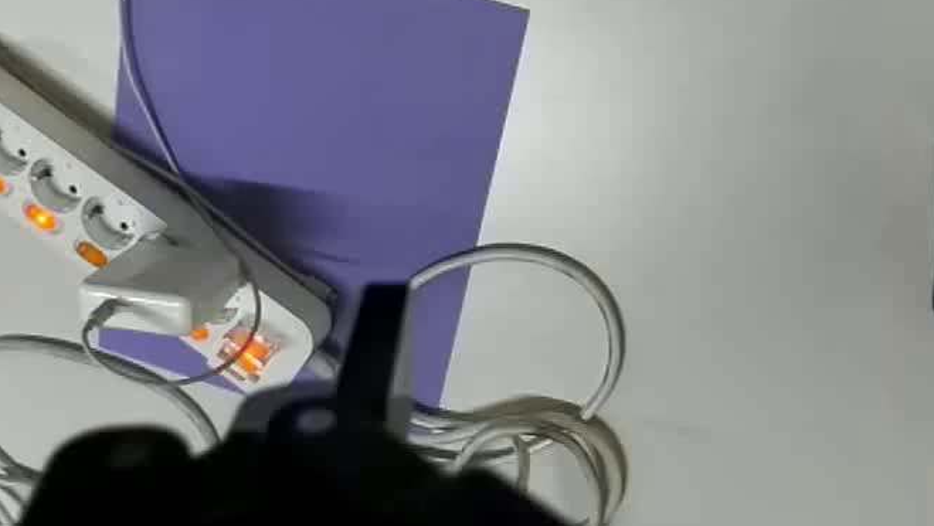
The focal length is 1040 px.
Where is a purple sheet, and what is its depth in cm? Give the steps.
Pixel: (329, 65)
Edges: (155, 102), (486, 192)
Apparent size = √((486 - 155)² + (192 - 102)²) = 343 px
True size ≈ 22.9 cm
Depth = focal length × true size / apparent size = 1040 × 22.9 / 343 = 69.4 cm
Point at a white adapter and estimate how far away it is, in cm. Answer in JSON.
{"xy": [165, 260], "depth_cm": 64.9}
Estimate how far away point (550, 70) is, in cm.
62.5
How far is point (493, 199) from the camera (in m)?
0.661
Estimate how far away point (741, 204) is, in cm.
62.8
